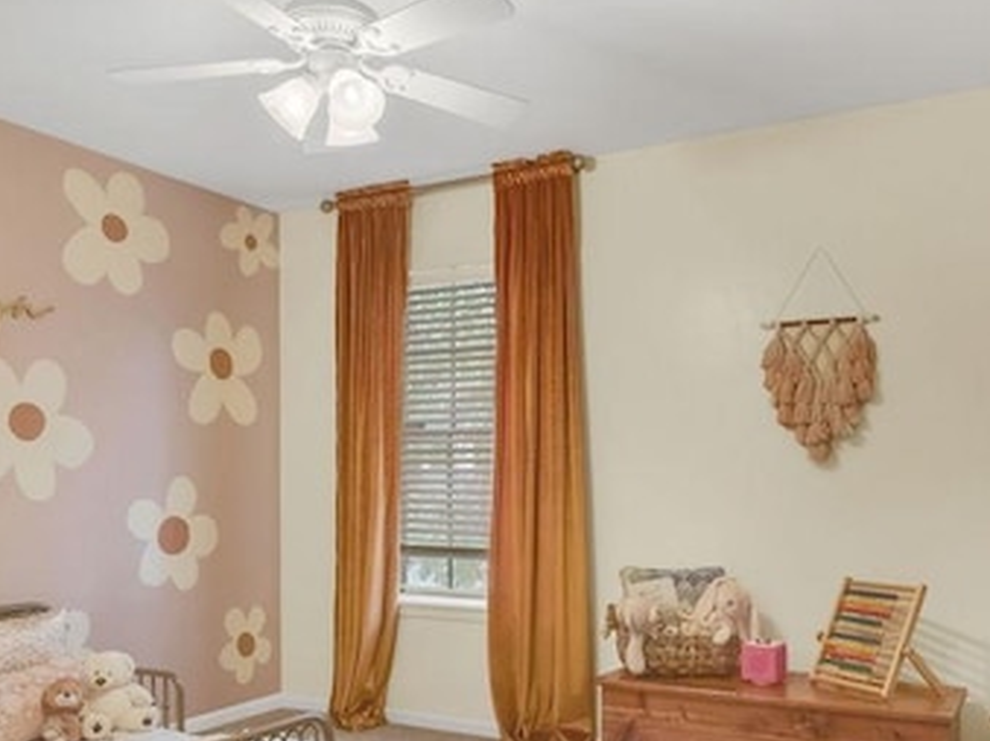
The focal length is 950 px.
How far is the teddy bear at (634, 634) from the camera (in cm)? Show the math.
Opposite edges: (634, 595), (638, 676)
Physical size ≈ 29.1 cm
Apparent size = sqrt((638 - 634)^2 + (676 - 595)^2) = 81 px
Distance from the camera = focal length * physical size / apparent size = 950 * 29.1 / 81 = 341.3 cm
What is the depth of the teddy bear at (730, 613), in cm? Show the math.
Opposite edges: (725, 575), (725, 642)
Physical size ≈ 24.7 cm
Apparent size = 642 - 575 = 67 px
Distance from the camera = focal length * physical size / apparent size = 950 * 24.7 / 67 = 350.2 cm
